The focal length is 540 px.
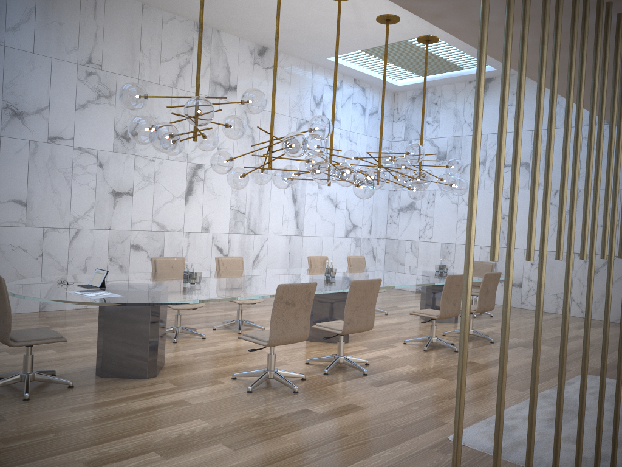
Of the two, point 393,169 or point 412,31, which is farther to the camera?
point 412,31

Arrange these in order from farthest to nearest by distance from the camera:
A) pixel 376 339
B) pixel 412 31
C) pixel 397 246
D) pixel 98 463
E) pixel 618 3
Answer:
pixel 397 246 → pixel 412 31 → pixel 376 339 → pixel 98 463 → pixel 618 3

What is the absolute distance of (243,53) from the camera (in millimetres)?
10374

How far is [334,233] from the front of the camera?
12519 millimetres

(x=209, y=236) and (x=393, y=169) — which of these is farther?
(x=209, y=236)

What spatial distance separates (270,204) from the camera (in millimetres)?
11070

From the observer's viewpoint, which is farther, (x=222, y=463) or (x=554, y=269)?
(x=554, y=269)

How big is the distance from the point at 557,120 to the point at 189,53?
735 cm

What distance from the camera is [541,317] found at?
1732 mm

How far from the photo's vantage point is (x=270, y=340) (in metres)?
4.80

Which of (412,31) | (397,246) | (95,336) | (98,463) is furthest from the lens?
(397,246)

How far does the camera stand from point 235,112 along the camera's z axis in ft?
33.9

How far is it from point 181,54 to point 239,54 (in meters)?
1.29

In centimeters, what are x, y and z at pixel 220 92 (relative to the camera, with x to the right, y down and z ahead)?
(-169, -262, 1005)

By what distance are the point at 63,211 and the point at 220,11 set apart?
4.16 metres

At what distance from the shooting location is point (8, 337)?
4283 mm

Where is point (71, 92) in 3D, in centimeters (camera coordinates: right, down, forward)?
(-361, -214, 815)

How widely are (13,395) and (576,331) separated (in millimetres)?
8195

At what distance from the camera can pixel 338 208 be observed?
12541 millimetres

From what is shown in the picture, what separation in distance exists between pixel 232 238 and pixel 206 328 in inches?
125

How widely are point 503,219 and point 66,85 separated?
886 centimetres

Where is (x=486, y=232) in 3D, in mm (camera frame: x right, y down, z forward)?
(3908, -20, 11972)

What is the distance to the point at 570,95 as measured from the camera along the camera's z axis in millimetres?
1818
